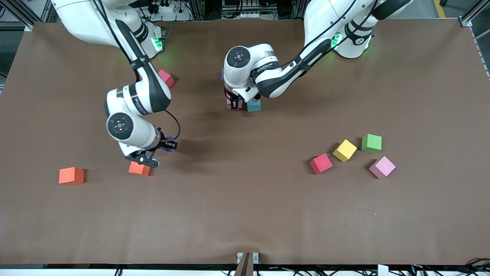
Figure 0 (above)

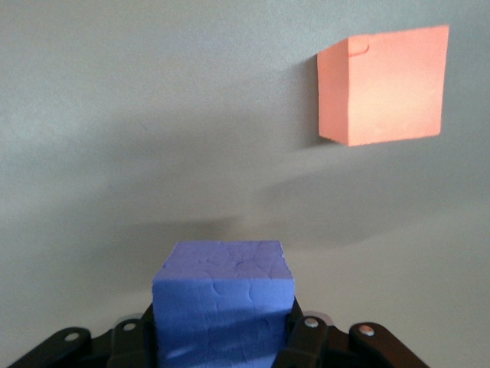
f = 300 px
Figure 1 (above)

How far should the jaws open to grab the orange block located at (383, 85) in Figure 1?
approx. 7.9 cm
